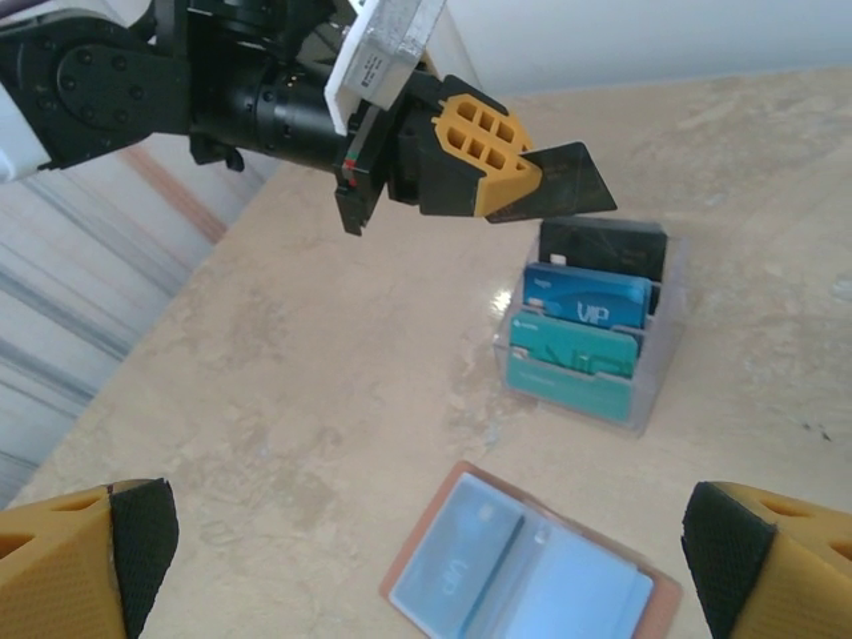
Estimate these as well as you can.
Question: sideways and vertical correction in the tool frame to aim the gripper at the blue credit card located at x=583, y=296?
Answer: In the gripper frame, pointing the fingers straight at the blue credit card located at x=583, y=296 calls for a shift of 10.5 centimeters to the right and 7.6 centimeters down.

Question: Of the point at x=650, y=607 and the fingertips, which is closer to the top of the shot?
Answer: The fingertips are closer to the top edge than the point at x=650, y=607.

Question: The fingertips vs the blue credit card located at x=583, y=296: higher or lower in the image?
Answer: In the image, the fingertips appear lower than the blue credit card located at x=583, y=296.

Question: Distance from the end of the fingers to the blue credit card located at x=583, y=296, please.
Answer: The gap from the gripper tips to the blue credit card located at x=583, y=296 is around 28.8 centimeters.

